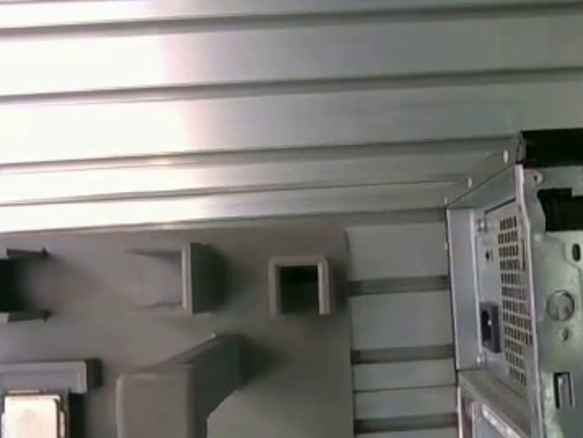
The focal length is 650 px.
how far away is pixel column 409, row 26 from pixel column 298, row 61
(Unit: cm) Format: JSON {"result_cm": 6.9}
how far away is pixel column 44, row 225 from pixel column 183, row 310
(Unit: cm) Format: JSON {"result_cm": 11.2}
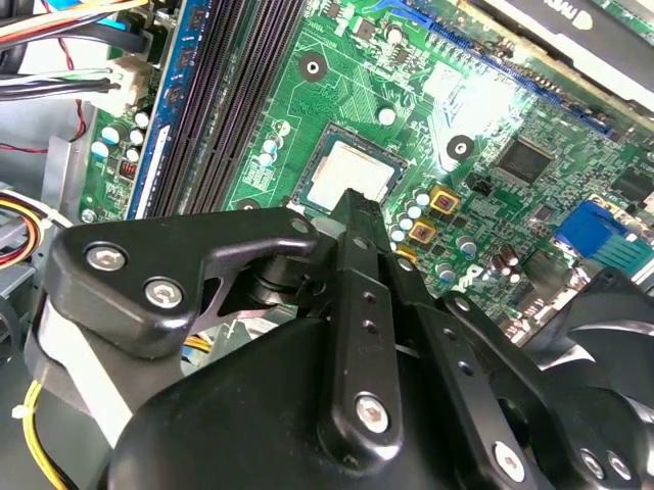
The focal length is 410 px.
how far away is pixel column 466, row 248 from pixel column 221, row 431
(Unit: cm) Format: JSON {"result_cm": 17.1}
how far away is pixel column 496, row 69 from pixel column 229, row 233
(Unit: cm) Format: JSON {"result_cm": 13.8}
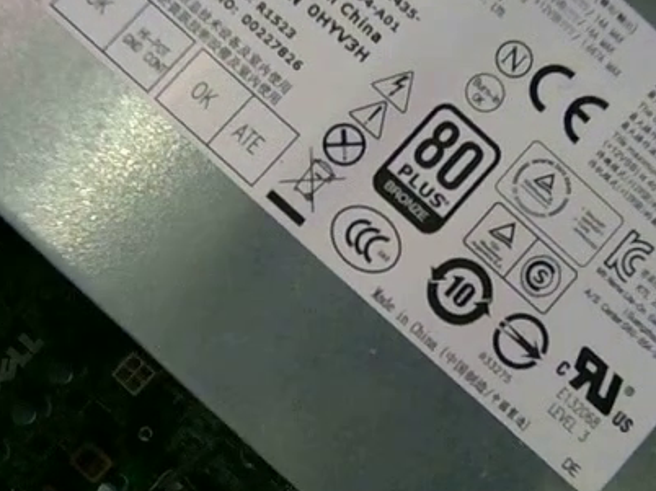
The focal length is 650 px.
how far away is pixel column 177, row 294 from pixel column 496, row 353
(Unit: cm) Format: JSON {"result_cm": 3.4}
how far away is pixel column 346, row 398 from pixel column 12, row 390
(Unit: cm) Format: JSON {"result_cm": 17.7}
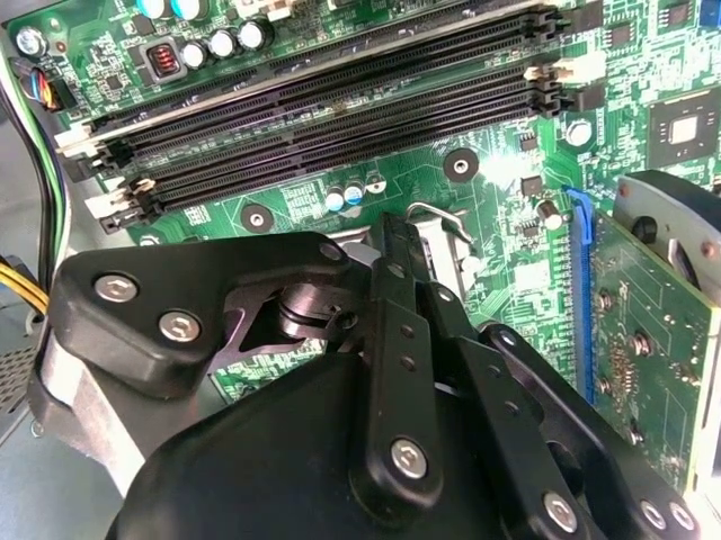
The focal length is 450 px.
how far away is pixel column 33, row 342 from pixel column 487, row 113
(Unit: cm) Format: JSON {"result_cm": 17.9}
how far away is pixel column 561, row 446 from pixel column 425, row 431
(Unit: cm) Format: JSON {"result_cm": 4.6}
